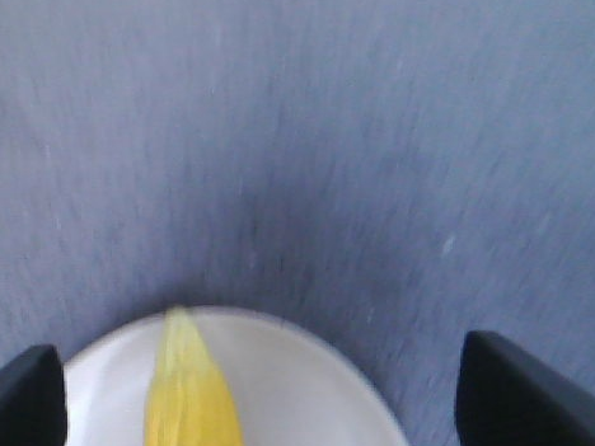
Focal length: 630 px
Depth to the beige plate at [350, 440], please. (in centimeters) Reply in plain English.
Measured from the camera, the beige plate at [350, 440] is 30 cm away.
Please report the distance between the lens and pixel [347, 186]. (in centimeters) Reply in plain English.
From where the picture was taken, pixel [347, 186] is about 38 cm away.
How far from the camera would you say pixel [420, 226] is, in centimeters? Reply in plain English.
Along the camera's viewing axis, pixel [420, 226] is 37 cm out.
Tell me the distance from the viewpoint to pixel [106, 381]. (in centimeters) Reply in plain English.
The z-distance from the camera to pixel [106, 381] is 30 cm.
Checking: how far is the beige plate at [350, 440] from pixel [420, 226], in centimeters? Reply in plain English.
A string stretched from the beige plate at [350, 440] to pixel [420, 226] would measure 13 cm.
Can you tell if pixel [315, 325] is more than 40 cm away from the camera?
no
